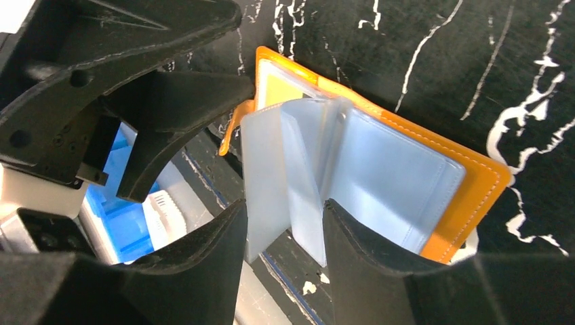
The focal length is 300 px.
> Is the card holder seen at [336, 156] within 0.01 m of the gripper's line of approach? True or false?
false
> What forward distance along the tool axis separates the fingertips from the card holder seen at [336, 156]? Round it.
about 0.03 m
